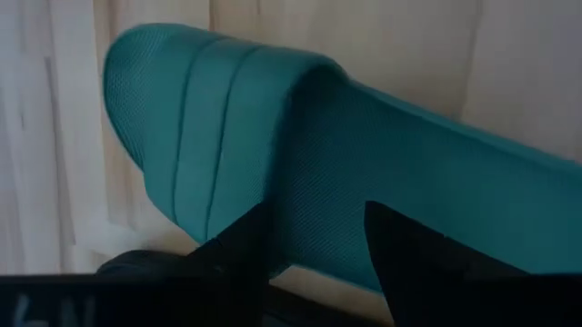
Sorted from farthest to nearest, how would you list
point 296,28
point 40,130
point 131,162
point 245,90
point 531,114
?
1. point 40,130
2. point 131,162
3. point 296,28
4. point 531,114
5. point 245,90

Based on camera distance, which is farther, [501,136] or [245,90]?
[501,136]

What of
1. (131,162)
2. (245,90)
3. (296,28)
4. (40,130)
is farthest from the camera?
(40,130)

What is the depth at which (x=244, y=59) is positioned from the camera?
106mm

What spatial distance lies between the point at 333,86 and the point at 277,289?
13.1 cm

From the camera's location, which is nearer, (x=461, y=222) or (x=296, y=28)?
(x=461, y=222)

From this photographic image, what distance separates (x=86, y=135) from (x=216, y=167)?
16.7 centimetres

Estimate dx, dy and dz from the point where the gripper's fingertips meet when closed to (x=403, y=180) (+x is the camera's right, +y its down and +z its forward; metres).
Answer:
(0.035, -0.013, 0.011)

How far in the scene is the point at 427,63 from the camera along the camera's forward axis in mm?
137

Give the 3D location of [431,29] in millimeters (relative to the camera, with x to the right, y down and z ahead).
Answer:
(64, -63, 134)

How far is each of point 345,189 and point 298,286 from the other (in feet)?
0.301

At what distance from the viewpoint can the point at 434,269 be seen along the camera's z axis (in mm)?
64

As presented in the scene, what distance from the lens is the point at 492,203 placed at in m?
0.118

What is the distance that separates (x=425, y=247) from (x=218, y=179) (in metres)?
0.078

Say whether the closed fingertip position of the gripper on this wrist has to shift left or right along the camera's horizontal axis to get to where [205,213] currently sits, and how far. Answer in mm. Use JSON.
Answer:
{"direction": "left", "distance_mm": 47}

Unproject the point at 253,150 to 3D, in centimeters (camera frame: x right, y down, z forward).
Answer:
(-1.5, -0.6, 10.8)

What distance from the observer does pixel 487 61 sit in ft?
0.422

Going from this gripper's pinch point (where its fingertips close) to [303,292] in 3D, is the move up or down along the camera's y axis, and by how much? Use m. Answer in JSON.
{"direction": "down", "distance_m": 0.059}

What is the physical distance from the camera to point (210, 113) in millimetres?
112

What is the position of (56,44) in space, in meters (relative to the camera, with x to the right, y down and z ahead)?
(-0.175, -0.090, 0.215)

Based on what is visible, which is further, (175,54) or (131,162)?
(131,162)

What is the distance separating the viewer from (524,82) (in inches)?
4.95

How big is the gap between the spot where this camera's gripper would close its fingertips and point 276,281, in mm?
96

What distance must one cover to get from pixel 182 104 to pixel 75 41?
0.159 meters

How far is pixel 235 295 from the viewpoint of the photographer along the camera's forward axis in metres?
0.061

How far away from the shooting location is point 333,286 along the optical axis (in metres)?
0.174

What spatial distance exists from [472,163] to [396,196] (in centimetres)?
3.3
